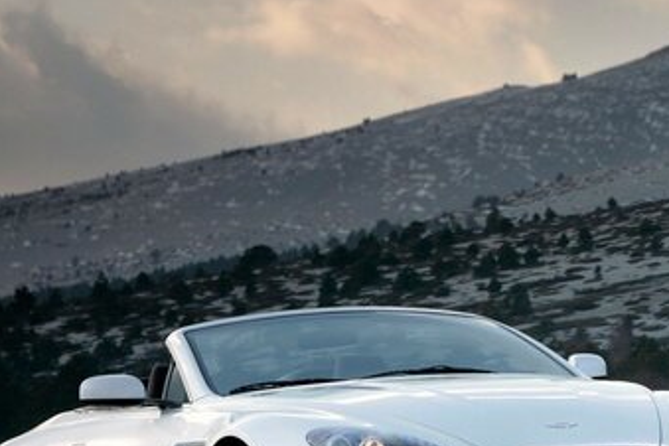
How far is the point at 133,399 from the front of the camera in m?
10.4

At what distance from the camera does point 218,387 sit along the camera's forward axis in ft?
34.2

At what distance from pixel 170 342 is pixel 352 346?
0.81m

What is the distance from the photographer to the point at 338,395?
9752 millimetres

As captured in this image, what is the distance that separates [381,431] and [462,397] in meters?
0.45

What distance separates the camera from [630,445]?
9.37 metres

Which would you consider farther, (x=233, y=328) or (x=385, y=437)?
(x=233, y=328)

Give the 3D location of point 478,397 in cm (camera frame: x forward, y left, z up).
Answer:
(953, -56, -68)

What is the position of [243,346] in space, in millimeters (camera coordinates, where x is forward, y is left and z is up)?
(10788, 396, -539)

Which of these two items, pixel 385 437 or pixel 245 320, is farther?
pixel 245 320

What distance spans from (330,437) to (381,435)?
19 centimetres

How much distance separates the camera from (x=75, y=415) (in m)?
11.3

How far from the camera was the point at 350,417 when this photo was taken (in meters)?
9.35

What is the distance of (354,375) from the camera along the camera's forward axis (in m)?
10.5

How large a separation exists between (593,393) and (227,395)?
1573 mm

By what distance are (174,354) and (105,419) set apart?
0.41 m

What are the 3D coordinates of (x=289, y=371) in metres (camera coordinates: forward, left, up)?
(10.51, 0.19, -0.63)

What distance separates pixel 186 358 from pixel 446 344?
1.16 meters

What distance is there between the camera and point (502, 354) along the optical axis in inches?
435

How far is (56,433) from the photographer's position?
11125 mm

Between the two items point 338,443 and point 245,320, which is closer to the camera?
point 338,443
